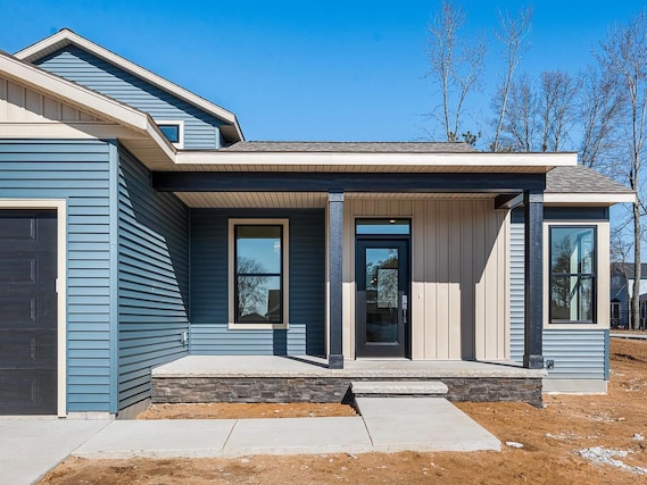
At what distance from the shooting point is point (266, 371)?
6.47m

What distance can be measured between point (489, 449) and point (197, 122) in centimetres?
688

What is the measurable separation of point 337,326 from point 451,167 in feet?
7.87

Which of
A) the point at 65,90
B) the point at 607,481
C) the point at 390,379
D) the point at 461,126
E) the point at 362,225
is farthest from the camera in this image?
the point at 461,126

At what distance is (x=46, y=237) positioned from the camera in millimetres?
5212

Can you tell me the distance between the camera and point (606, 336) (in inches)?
313

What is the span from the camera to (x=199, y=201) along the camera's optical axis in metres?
7.77

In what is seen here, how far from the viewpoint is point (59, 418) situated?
5.10m

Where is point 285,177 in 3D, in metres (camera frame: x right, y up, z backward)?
(-0.46, 0.80, -6.61)

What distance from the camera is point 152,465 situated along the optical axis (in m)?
4.01

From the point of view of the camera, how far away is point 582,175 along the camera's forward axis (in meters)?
8.59

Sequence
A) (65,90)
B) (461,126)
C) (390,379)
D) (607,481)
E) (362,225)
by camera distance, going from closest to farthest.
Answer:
(607,481)
(65,90)
(390,379)
(362,225)
(461,126)

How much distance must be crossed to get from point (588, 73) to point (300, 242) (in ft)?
65.0

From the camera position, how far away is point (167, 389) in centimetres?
639

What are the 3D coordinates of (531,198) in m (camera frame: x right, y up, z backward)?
(2.60, 0.55, -6.65)

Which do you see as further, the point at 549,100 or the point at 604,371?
the point at 549,100

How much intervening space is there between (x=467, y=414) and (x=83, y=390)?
3.98 meters

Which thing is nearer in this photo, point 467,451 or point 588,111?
point 467,451

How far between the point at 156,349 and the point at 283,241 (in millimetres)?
2583

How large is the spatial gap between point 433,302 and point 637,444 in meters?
3.29

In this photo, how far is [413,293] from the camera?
7.75m

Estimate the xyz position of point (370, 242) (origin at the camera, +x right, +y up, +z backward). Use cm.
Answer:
(69, 0, -784)
